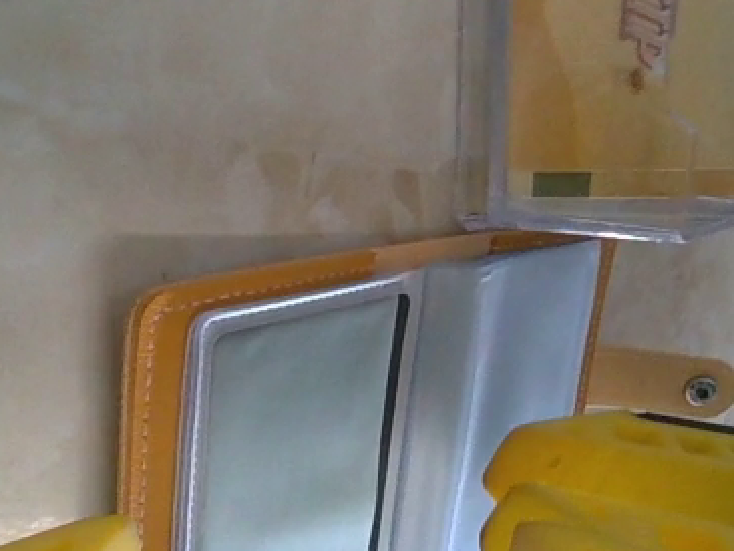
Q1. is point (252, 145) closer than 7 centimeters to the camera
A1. no

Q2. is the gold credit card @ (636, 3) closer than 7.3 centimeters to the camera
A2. no

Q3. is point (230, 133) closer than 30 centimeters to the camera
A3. yes

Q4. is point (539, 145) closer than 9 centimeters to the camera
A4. no

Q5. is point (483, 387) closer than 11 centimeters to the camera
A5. no

